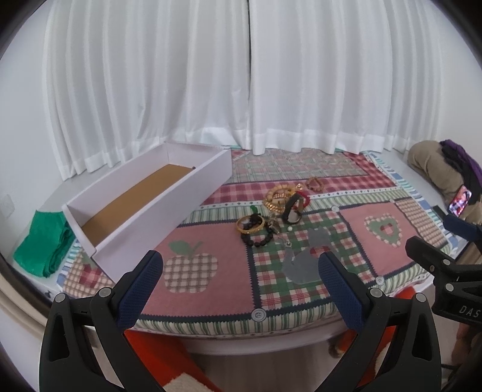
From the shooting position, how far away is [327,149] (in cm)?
74.1

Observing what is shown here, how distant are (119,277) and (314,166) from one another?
2.287 feet

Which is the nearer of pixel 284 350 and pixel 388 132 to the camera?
pixel 284 350

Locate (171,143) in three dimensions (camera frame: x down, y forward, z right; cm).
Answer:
(-21.7, 66.0, -26.2)

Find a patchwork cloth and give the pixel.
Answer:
(211,290)

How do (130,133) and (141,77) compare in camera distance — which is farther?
(130,133)

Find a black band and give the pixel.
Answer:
(291, 212)

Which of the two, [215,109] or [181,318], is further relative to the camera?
[215,109]

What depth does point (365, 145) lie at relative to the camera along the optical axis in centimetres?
76.9

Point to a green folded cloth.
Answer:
(42, 244)

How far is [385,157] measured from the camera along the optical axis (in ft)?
2.441

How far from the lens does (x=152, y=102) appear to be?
0.674 m

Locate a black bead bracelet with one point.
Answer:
[258, 240]

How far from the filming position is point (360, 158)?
706mm

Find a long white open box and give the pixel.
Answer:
(145, 202)

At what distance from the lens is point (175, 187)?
396 mm

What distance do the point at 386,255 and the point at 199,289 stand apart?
40.2 cm

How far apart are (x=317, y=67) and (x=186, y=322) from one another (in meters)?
0.922

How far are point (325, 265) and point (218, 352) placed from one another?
0.789m

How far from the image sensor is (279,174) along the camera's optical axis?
2.012 ft

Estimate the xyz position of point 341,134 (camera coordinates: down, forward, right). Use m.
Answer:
(-0.304, 0.733, 0.475)

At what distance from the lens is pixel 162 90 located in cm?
63.2

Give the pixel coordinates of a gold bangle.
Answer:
(250, 225)
